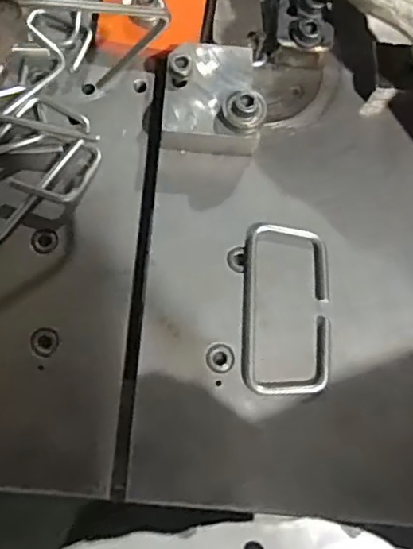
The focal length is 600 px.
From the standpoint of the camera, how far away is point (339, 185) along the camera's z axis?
414mm

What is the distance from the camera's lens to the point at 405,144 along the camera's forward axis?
0.422 meters

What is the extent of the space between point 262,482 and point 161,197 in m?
0.183

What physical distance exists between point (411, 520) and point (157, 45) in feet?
1.124

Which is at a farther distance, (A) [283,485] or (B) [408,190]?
(B) [408,190]

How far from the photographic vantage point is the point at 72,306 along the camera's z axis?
381mm

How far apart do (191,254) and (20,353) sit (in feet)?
0.402

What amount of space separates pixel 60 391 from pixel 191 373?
0.079 metres

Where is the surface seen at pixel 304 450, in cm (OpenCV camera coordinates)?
(5.6, 10.0, 37.5)

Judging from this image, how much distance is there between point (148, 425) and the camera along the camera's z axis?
0.368 metres

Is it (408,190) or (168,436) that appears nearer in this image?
(168,436)

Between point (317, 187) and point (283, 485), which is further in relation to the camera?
point (317, 187)

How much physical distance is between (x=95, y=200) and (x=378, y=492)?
0.246 m

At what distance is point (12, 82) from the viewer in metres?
0.407

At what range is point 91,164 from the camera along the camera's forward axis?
394 millimetres

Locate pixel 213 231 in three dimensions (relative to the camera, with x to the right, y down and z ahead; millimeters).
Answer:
(4, -30, 397)

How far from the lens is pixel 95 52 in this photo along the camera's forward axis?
0.414 metres

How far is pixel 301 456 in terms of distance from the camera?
374 millimetres

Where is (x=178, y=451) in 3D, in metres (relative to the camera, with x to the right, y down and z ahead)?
(-0.018, 0.100, 0.366)

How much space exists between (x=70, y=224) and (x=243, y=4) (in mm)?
202

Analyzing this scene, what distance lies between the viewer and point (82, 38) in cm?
41.7
